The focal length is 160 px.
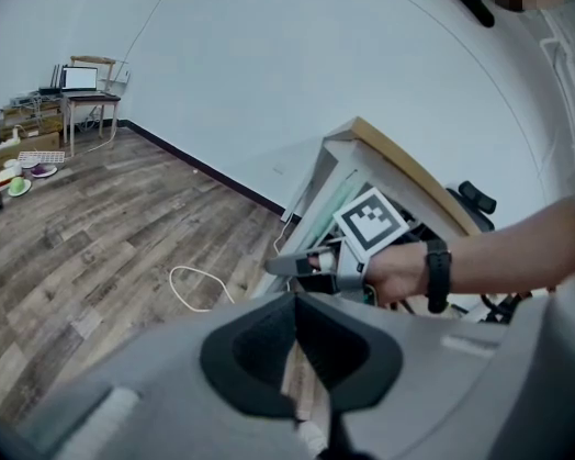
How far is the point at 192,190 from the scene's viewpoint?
1.057 meters

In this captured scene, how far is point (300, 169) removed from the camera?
1.185 meters

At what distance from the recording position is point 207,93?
96.3 centimetres

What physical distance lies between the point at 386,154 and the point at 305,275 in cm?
20.9

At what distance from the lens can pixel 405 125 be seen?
893mm

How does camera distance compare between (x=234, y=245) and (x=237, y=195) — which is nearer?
(x=234, y=245)

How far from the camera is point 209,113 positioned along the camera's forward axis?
1046 mm

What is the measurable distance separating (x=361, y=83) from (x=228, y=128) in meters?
1.025

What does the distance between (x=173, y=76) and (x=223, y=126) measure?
0.704m

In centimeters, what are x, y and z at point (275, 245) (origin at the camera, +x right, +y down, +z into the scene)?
(-7.5, 10.2, 108.9)

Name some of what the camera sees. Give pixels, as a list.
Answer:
- loose white cable [199, 283]

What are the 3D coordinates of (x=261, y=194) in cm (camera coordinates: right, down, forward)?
(-21.4, -28.9, 133.5)

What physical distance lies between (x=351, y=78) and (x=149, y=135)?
1833 mm

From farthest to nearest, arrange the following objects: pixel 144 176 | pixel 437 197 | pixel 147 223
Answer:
pixel 144 176 > pixel 147 223 > pixel 437 197

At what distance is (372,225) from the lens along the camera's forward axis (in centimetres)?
16.9

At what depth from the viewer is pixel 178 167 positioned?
115.9cm

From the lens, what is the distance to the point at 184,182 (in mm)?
1066

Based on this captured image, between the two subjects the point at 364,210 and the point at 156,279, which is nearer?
the point at 364,210
